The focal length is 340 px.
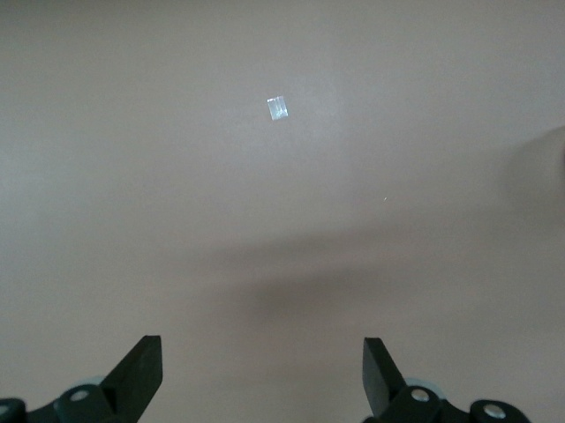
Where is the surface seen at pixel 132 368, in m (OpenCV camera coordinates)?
(-0.055, 0.055, 0.122)

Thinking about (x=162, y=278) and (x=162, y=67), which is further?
(x=162, y=278)

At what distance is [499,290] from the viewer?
52.6 cm

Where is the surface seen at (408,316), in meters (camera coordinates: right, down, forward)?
(0.195, 0.161, 0.539)

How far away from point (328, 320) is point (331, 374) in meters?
0.096

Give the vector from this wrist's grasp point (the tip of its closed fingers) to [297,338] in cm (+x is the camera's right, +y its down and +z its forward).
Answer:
(2.9, 13.8, 38.9)

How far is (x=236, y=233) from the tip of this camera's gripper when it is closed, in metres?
0.375

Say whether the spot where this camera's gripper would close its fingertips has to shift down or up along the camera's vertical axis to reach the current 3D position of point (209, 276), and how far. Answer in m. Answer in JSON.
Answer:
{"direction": "down", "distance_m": 0.035}

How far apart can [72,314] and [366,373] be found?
23.02 inches

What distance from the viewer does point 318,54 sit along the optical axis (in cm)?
48.7

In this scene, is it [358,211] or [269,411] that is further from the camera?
[269,411]

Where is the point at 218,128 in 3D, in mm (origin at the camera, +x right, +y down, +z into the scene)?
(-99, -130, 510)

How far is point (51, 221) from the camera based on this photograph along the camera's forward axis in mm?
544

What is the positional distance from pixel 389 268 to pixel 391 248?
0.031 m

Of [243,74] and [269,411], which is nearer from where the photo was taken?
[243,74]

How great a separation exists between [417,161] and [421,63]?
0.139 metres

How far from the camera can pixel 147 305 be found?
0.558 meters

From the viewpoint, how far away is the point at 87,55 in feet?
1.648

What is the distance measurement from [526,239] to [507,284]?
0.075 m

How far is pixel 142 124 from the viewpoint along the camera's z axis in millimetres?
514

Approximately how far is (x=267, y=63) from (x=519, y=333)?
569mm

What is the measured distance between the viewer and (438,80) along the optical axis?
48.5cm

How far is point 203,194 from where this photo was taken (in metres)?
0.525

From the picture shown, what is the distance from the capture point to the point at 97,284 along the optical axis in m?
0.556

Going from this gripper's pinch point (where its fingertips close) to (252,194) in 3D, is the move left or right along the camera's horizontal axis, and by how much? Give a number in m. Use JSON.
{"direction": "left", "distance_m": 0.040}
